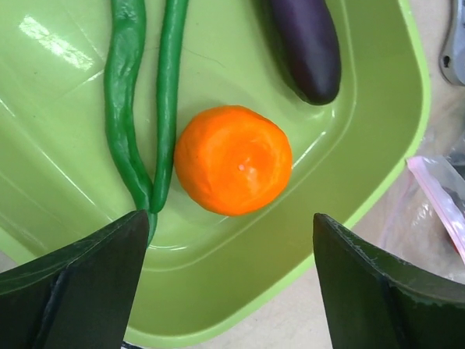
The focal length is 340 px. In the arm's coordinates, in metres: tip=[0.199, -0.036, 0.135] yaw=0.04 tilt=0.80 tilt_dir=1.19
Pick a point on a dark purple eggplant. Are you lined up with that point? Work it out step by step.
Dark purple eggplant: at (305, 37)
Going straight down, the gripper lands at: (189, 186)
Gap right in the picture ≈ 0.086 m
Gap up in the picture ≈ 0.102 m
Picture right, in the arm's axes = (cos(yaw), sin(yaw)) = (cos(0.04), sin(0.04)) = (0.999, 0.040)
Picture up, in the arm's axes = (-sin(yaw), cos(yaw)) = (-0.040, 0.999)
Move = gap right × picture right + gap up × picture up = 0.086 × (0.999, 0.040) + 0.102 × (-0.040, 0.999) = (0.082, 0.105) m
New position = tip + move = (0.199, -0.036) + (0.082, 0.105) = (0.281, 0.069) m
Distance to move = √(0.082² + 0.105²) = 0.133 m
Lined up (within 0.02 m)? 0.133 ≥ 0.02, so no
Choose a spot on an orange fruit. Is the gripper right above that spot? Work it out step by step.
Orange fruit: at (232, 159)
Going straight down, the gripper lands at: (189, 186)
Gap right in the picture ≈ 0.026 m
Gap up in the picture ≈ 0.018 m
Picture right, in the arm's axes = (cos(yaw), sin(yaw)) = (cos(0.04), sin(0.04)) = (0.999, 0.040)
Picture up, in the arm's axes = (-sin(yaw), cos(yaw)) = (-0.040, 0.999)
Move = gap right × picture right + gap up × picture up = 0.026 × (0.999, 0.040) + 0.018 × (-0.040, 0.999) = (0.025, 0.019) m
New position = tip + move = (0.199, -0.036) + (0.025, 0.019) = (0.224, -0.017) m
Distance to move = √(0.025² + 0.019²) = 0.031 m
Lined up (within 0.02 m)? 0.031 ≥ 0.02, so no
